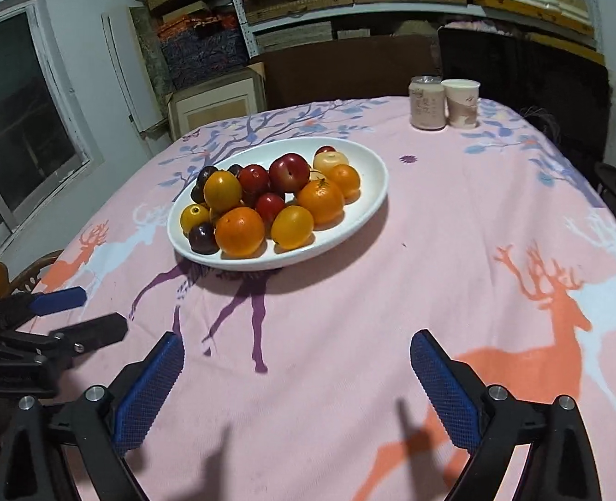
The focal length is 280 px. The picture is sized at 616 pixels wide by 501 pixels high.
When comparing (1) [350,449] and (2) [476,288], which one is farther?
(2) [476,288]

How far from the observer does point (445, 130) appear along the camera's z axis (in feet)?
1.417

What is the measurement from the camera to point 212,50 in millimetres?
1265

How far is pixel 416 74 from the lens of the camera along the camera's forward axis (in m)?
1.067

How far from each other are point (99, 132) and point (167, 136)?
1.639 feet

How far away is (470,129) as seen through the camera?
421 millimetres

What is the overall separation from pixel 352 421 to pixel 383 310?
8.7 centimetres

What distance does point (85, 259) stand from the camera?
0.348 metres

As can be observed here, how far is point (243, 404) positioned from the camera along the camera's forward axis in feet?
0.564

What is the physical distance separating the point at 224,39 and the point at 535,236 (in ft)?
5.512

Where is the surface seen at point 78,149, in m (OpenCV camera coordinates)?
(-1.196, -0.536, 1.056)

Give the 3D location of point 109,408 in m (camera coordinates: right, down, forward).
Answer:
(-0.058, 0.047, 0.059)

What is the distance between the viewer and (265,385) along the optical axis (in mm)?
181

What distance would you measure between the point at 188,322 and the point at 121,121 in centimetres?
154.5

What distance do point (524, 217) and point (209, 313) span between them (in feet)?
1.083

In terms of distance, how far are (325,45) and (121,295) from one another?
1.346 m

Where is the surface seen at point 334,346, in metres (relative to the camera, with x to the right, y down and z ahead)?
(0.020, 0.068, 0.194)

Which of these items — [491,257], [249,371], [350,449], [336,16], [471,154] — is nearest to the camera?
[350,449]

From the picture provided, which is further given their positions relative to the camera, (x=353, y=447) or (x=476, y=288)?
(x=476, y=288)

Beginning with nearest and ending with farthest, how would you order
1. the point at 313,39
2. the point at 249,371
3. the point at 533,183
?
the point at 249,371, the point at 533,183, the point at 313,39

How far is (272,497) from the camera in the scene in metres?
0.119

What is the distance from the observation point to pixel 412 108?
43.6 cm

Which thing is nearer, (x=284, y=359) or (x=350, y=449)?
(x=350, y=449)
